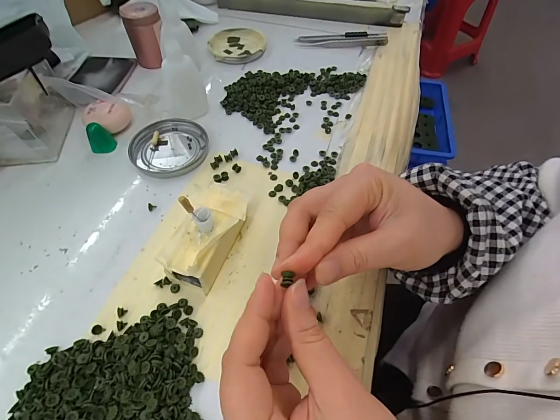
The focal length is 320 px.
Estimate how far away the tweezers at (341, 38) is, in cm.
45.5
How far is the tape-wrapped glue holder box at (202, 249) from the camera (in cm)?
24.2
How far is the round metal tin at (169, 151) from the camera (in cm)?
33.1
